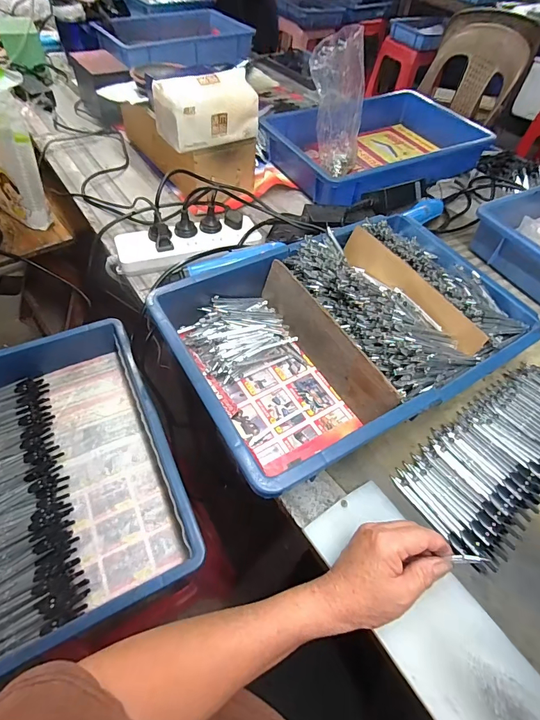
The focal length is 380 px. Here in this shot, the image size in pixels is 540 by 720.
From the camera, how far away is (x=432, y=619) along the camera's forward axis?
328mm

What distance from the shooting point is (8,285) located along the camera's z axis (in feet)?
4.558

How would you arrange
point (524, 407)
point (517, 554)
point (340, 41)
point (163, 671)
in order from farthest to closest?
point (340, 41), point (524, 407), point (517, 554), point (163, 671)

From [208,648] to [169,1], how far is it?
182.8 centimetres

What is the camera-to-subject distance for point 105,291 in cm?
96.5

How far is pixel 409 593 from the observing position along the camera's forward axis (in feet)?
0.969

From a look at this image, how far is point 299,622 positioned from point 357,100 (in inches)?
32.76

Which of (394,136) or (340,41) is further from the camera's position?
(394,136)

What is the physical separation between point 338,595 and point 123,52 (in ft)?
4.266

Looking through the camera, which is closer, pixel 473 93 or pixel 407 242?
pixel 407 242

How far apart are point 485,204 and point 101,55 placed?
3.022 feet

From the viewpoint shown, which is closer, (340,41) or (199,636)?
(199,636)

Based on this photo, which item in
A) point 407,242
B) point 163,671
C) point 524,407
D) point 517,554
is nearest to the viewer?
point 163,671

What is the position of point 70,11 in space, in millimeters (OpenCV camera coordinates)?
(-520, -910, 979)

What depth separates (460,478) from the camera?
411 mm

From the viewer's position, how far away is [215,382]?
46.8 cm

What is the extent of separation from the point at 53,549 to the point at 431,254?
0.657 metres

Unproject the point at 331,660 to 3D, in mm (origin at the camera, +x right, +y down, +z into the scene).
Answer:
(71, 344, 429)

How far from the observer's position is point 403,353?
43.0cm

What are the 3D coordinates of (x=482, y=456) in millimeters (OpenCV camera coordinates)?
(242, 110, 427)

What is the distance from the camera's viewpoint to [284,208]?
2.406 ft

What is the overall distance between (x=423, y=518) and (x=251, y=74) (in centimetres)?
122.2

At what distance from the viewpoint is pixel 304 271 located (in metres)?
0.512
